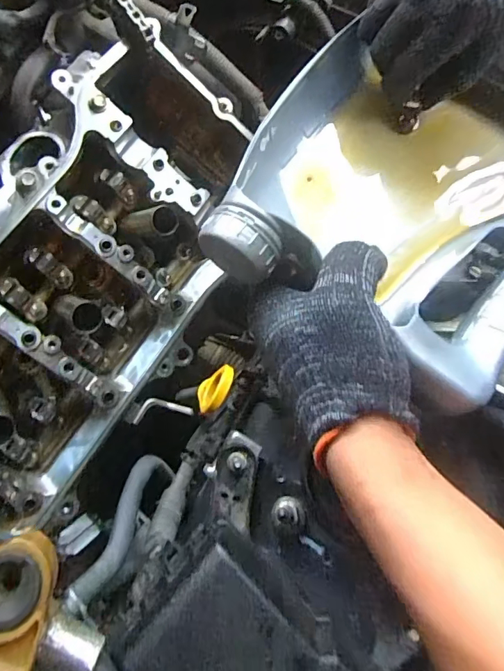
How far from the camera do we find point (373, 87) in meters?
0.374

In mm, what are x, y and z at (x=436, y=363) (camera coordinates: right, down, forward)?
(95, 11, 266)

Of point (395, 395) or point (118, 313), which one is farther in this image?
point (118, 313)

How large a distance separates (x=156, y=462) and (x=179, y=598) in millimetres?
152

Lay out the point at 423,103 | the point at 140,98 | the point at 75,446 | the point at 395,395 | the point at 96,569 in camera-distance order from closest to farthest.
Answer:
the point at 395,395
the point at 96,569
the point at 423,103
the point at 75,446
the point at 140,98

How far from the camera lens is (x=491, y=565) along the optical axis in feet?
0.755

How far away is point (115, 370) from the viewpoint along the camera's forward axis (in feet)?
1.493

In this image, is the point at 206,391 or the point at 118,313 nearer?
the point at 206,391

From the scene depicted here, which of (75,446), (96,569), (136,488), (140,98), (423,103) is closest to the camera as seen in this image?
(96,569)

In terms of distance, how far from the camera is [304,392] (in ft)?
0.876

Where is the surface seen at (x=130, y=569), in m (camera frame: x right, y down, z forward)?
(-0.082, 0.147, 0.322)

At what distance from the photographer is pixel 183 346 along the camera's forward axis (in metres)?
0.452

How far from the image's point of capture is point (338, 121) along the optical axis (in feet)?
1.242

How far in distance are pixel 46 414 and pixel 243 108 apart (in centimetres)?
38.4

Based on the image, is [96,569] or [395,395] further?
[96,569]

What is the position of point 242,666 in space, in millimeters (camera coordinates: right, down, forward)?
(-6, 125, 206)

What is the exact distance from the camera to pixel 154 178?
1.387 ft

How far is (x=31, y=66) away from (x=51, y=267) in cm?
23.1

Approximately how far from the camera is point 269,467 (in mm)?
343

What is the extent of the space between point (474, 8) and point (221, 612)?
36.4 centimetres

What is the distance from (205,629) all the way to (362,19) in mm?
401

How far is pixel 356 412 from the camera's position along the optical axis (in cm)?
24.7

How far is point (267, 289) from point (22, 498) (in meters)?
0.277
